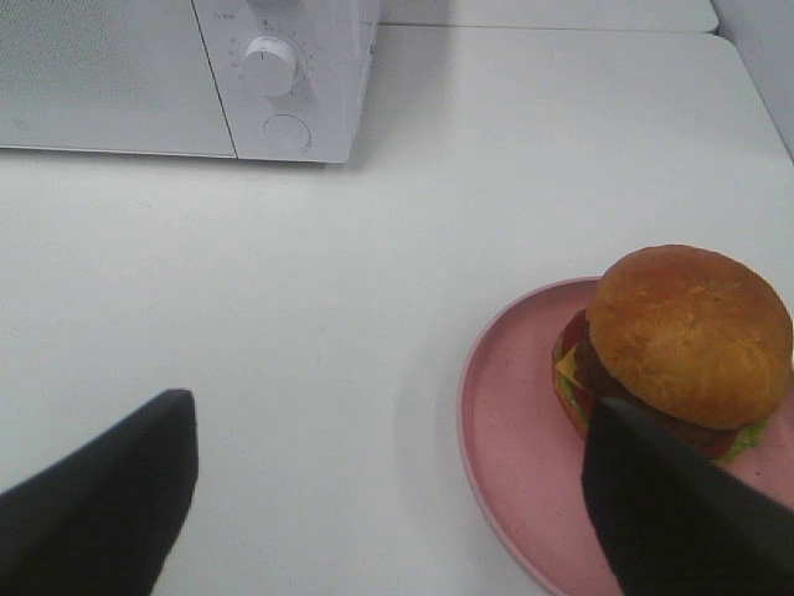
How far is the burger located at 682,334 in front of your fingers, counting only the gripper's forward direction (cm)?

17.0

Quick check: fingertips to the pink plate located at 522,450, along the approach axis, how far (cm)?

19.8

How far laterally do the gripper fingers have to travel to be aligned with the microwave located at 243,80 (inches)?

4.1 left

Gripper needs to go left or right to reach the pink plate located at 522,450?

right

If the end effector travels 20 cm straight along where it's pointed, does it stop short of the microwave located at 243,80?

yes

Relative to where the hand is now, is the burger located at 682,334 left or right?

right

